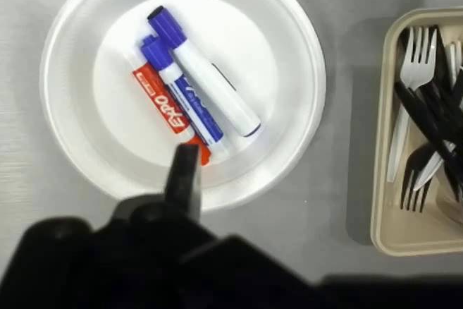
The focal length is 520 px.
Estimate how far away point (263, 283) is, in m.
0.087
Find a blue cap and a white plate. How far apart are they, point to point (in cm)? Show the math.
Blue cap: at (161, 20), depth ≈ 39.6 cm
White plate: at (237, 10), depth ≈ 41.2 cm
Difference across the image ≈ 5.9 cm
Depth difference = 41.2 − 39.6 = 1.6 cm
Total distance = √(difference across the image² + depth difference²) = √(5.9² + 1.6²) = 6.1 cm
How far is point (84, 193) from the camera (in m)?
0.463
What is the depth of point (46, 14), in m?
0.406
